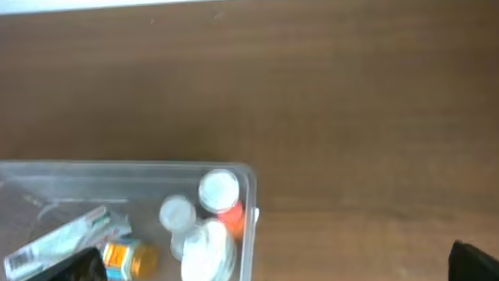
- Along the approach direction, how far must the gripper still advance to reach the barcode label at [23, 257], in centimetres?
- 19.7 cm
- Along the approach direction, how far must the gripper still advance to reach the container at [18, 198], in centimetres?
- 26.4 cm
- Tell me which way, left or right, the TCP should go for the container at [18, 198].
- left
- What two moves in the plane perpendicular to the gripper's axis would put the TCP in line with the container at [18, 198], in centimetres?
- left 30.3 cm, then down 15.5 cm
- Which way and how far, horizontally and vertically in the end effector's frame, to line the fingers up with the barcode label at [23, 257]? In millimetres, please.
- left 260 mm, then down 186 mm
